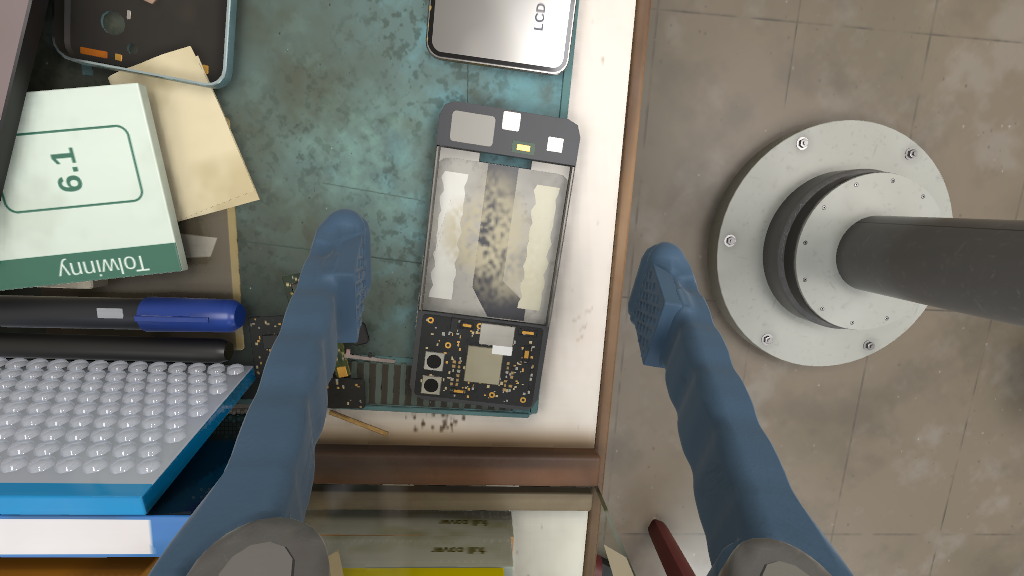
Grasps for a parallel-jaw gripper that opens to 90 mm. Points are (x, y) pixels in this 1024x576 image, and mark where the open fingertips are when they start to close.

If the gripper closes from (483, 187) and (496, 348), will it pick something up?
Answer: No

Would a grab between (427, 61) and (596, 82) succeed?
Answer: No

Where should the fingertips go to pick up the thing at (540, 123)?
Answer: [[407, 261], [569, 279]]

